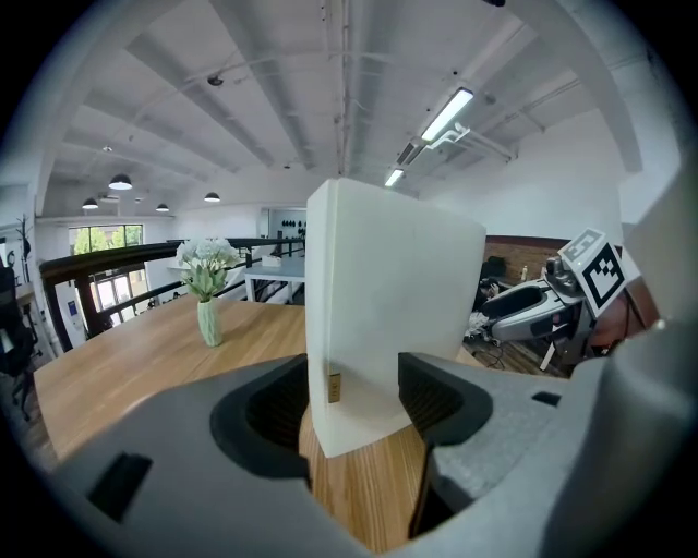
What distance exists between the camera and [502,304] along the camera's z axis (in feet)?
0.690

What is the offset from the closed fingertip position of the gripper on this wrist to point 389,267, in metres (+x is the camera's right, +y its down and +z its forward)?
(0.023, -0.060, 0.022)

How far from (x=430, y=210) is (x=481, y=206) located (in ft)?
13.504

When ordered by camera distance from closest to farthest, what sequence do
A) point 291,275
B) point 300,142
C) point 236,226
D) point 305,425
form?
1. point 305,425
2. point 291,275
3. point 300,142
4. point 236,226

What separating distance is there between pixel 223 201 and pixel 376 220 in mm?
7472

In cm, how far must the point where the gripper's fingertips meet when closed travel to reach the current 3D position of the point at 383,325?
3.5

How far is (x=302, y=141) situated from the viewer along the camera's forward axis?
3.595 m

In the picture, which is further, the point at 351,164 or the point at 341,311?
the point at 351,164

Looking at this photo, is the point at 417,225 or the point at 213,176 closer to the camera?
the point at 417,225

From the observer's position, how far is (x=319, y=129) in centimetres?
304.8

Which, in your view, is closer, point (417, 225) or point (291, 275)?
point (417, 225)

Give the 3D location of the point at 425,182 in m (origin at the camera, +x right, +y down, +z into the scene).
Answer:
(2.543, -3.186, 4.895)

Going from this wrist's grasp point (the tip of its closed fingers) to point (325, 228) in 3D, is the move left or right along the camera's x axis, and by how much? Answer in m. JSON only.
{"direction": "left", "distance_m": 0.025}

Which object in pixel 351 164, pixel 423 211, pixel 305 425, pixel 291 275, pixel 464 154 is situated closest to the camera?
pixel 423 211

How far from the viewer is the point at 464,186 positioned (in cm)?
331.5

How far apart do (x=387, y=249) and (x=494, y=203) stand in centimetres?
394.5

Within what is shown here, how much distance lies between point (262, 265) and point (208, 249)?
132.9 cm

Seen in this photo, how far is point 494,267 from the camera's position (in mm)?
2424

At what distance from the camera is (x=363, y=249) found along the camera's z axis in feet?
0.388

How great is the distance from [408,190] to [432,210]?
6416mm

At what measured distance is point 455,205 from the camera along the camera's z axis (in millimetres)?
3732

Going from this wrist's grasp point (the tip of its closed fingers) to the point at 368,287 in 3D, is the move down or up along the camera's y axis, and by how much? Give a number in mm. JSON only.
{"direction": "up", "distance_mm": 45}

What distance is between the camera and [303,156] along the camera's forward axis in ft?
14.222

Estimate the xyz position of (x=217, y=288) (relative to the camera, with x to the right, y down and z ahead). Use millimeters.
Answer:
(-345, 32, 356)

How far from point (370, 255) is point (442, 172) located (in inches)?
216.02

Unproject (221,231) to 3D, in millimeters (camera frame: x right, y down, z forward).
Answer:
(-4990, -1710, 5290)

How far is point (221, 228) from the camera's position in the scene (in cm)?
526.8
